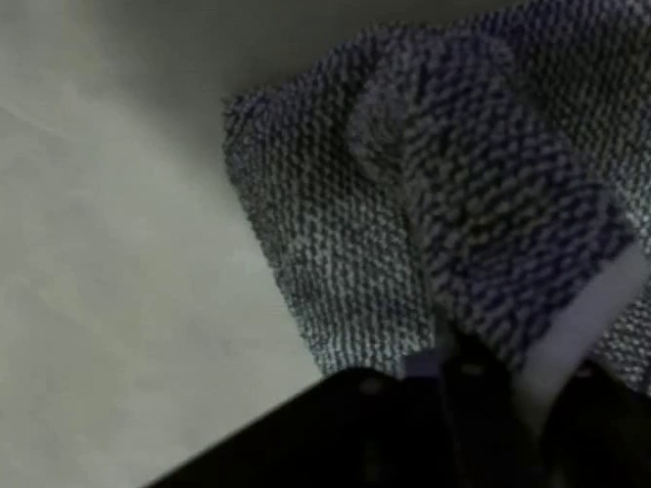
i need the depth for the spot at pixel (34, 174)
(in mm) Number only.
269
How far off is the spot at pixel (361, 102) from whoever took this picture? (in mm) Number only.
184
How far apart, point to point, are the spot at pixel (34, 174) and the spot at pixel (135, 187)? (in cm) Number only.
3.9
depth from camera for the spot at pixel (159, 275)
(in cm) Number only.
27.1
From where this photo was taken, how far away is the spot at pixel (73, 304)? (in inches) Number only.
11.1
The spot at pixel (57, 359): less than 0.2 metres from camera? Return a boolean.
False
